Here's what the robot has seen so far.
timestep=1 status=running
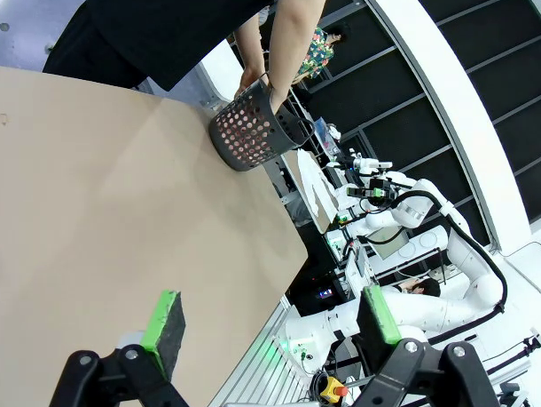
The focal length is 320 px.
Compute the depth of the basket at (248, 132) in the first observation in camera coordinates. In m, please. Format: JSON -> {"value_m": 0.83}
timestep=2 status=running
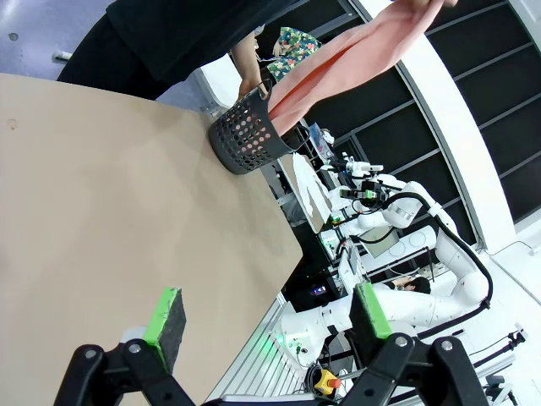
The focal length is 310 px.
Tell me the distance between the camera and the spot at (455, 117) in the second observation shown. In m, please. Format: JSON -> {"value_m": 3.87}
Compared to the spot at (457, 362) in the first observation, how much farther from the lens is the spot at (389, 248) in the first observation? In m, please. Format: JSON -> {"value_m": 3.07}
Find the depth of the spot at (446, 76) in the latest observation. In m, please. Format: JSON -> {"value_m": 3.76}
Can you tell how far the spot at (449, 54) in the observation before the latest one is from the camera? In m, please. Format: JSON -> {"value_m": 3.75}
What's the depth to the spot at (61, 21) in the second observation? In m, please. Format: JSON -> {"value_m": 1.65}
